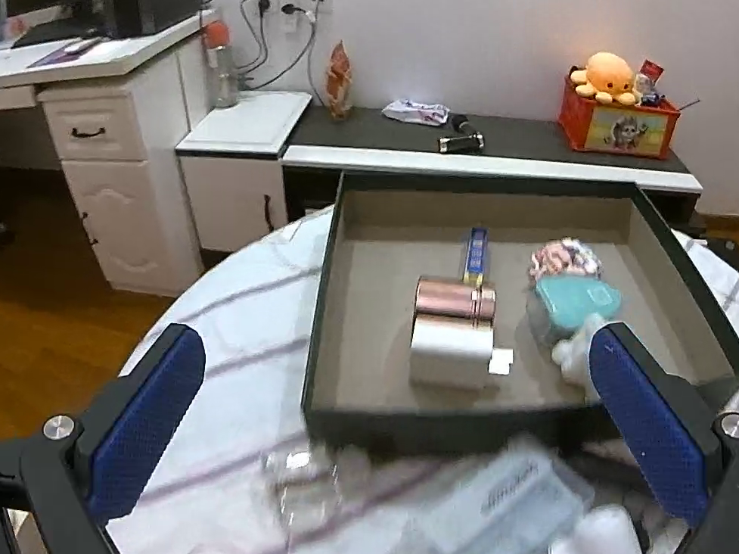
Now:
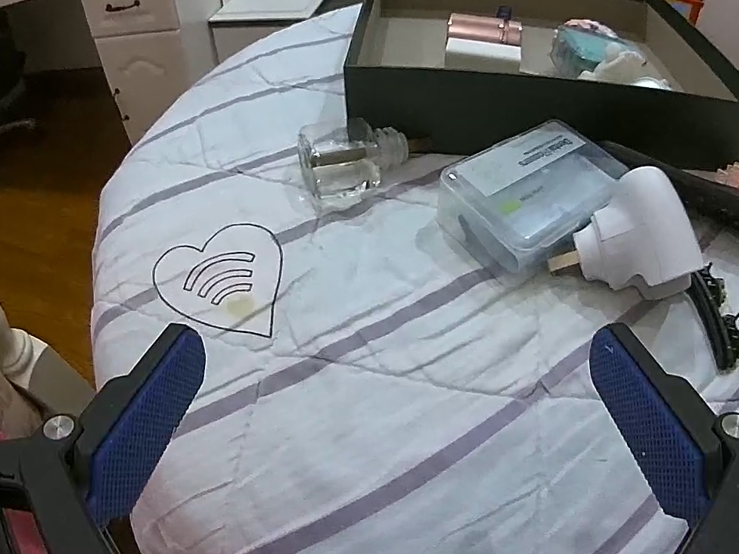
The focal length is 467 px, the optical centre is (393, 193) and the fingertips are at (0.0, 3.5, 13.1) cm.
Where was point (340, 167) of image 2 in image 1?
[304, 489]
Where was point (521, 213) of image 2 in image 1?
out of view
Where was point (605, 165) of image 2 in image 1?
[572, 485]
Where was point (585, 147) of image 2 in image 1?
[552, 469]
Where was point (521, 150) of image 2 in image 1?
[484, 490]
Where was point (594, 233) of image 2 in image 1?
out of view
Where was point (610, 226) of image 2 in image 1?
out of view
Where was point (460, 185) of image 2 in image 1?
[422, 538]
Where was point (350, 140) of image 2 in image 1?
[312, 461]
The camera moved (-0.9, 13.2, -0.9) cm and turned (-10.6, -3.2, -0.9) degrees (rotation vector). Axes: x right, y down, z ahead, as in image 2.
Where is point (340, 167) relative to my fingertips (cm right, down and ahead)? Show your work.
Match in image 1: (304, 489)
Lens distortion: too large to triangulate
Depth ≈ 25.1 cm
Right of the camera = (x - centre x) * depth / focal length = (340 - 393) * 25.1 / 467 = -2.8 cm
Down from the camera = (y - centre y) * depth / focal length = (167 - 193) * 25.1 / 467 = -1.4 cm
From the fingertips = (right, down, depth) - fingertips = (-2.8, -1.4, 25.1) - (0.0, 3.5, 13.1) = (-2.8, -4.9, 12.0) cm
Would closing now pinch that exact spot? no
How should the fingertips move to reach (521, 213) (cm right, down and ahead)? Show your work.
Match in image 1: out of view, so can't triangulate
Depth ≈ 20.1 cm
Right of the camera ≈ 5.7 cm
Down from the camera ≈ 0.9 cm
From the fingertips = (right, down, depth) - fingertips = (5.7, 0.9, 20.1) - (0.0, 3.5, 13.1) = (5.7, -2.6, 7.0) cm
Would closing now pinch that exact spot? no
